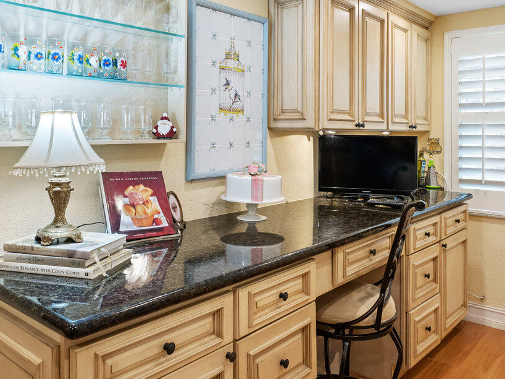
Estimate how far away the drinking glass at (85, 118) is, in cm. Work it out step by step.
Endpoints: (87, 99), (87, 136)
Physical size ≈ 13.1 cm
Size in pixels = 136 - 99 = 37 px
Focal length ≈ 460 px
Distance = focal length * physical size / size in pixels = 460 * 13.1 / 37 = 162.9 cm
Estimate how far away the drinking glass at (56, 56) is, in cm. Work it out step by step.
Endpoints: (55, 38), (55, 73)
Physical size ≈ 11.9 cm
Size in pixels = 73 - 38 = 35 px
Distance = focal length * physical size / size in pixels = 460 * 11.9 / 35 = 156.4 cm
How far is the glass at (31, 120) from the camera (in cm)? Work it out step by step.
Endpoints: (30, 97), (29, 139)
Physical size ≈ 14.3 cm
Size in pixels = sqrt((30 - 29)^2 + (139 - 97)^2) = 42 px
Distance = focal length * physical size / size in pixels = 460 * 14.3 / 42 = 156.6 cm
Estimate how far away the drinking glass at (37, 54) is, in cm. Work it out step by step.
Endpoints: (36, 37), (36, 71)
Physical size ≈ 11.9 cm
Size in pixels = 71 - 37 = 34 px
Distance = focal length * physical size / size in pixels = 460 * 11.9 / 34 = 161.0 cm
